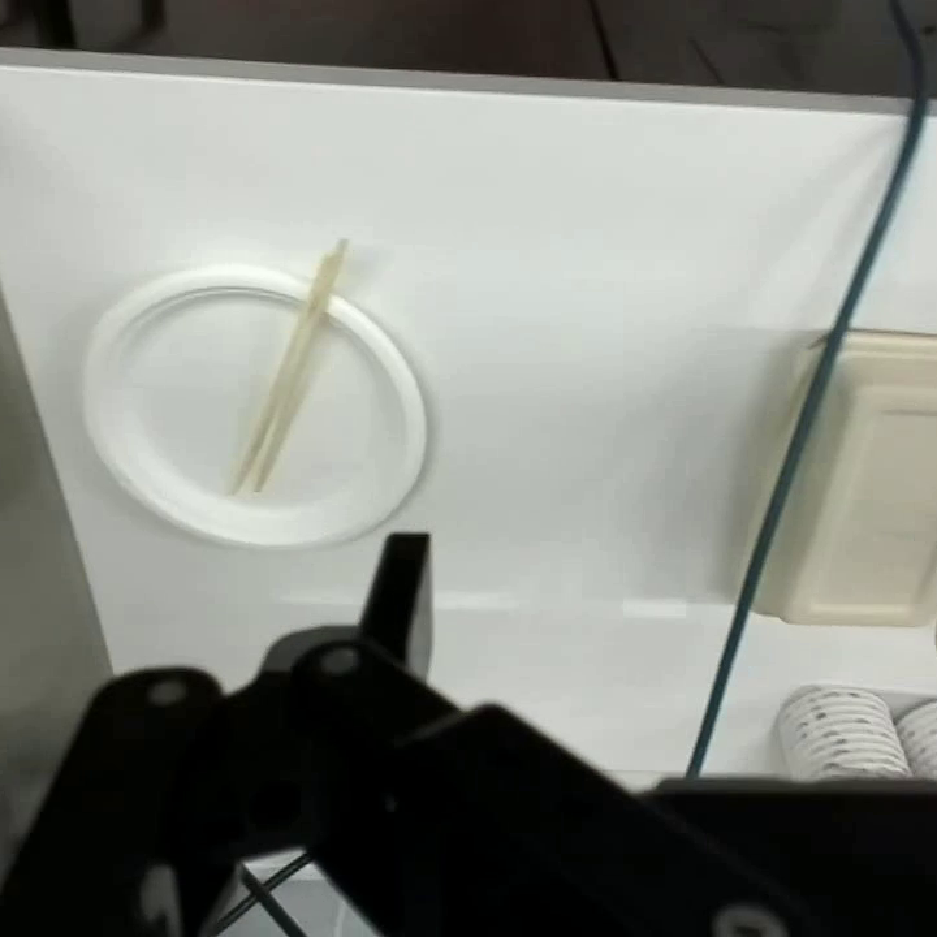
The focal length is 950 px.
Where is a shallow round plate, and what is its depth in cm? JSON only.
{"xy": [189, 340], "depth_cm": 61.5}
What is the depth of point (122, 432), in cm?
65.3
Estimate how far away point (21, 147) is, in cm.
54.1
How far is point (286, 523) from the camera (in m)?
0.700
